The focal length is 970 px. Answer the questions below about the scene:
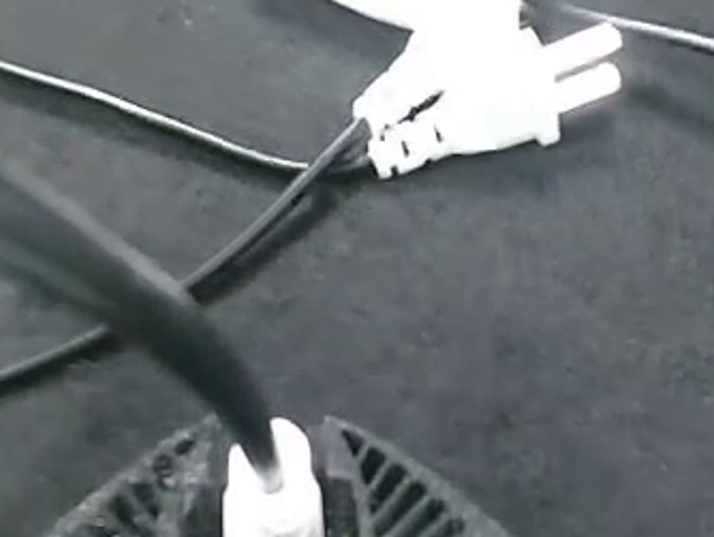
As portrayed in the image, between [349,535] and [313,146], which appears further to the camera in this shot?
[313,146]

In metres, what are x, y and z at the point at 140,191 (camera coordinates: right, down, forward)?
(-0.045, -0.016, 0.203)

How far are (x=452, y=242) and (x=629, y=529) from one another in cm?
6.4

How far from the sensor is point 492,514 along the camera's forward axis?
17.3 cm

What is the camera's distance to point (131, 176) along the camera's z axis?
8.07 inches

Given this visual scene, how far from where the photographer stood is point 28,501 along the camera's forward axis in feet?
0.578

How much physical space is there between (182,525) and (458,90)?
11.7 centimetres

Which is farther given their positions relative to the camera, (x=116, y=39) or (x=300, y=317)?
(x=116, y=39)

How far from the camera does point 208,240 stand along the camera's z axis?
0.198m

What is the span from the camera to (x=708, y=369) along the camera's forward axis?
0.183m

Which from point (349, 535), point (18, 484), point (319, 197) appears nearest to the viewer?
point (349, 535)

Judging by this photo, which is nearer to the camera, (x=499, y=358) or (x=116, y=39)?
(x=499, y=358)

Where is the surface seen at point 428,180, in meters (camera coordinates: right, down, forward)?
(0.015, -0.018, 0.202)

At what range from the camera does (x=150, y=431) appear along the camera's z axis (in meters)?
0.181

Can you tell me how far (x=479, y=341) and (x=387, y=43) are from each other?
7.2 centimetres

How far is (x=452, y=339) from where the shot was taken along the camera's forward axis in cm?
18.7

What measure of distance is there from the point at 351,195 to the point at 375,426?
0.162 feet

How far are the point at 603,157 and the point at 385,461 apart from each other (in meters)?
0.106

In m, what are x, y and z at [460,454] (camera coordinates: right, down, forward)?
(0.019, 0.034, 0.178)

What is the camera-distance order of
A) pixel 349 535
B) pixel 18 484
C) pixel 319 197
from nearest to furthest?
pixel 349 535, pixel 18 484, pixel 319 197

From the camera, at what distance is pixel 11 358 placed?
188mm

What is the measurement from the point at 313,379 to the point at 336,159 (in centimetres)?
4.6

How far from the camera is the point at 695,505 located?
173 mm
